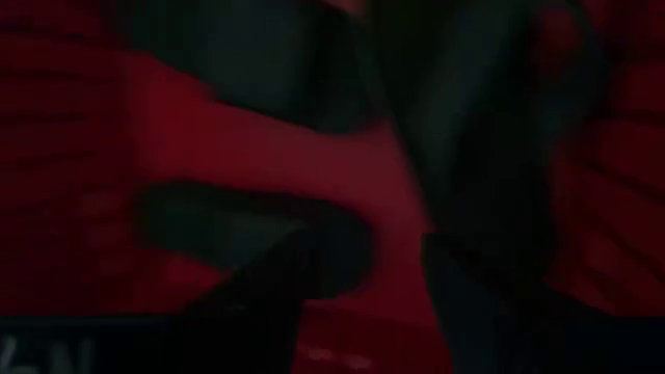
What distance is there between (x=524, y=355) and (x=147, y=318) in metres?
0.059

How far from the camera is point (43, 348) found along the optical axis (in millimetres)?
35

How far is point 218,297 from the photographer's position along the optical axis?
0.208 feet

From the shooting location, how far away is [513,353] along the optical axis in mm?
61

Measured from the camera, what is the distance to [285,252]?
0.282 ft

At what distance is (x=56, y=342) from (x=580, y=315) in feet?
0.238

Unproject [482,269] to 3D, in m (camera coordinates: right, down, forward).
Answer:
(0.033, 0.018, 0.076)

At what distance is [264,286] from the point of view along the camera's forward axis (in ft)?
0.221

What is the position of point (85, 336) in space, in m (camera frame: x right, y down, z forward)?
(-0.026, 0.015, 0.035)

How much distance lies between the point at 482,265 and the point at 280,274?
4.6 centimetres

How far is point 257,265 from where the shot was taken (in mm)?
78

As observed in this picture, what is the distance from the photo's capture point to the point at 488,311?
68 mm

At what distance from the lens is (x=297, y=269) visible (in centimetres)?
8.7

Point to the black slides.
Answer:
[249,223]
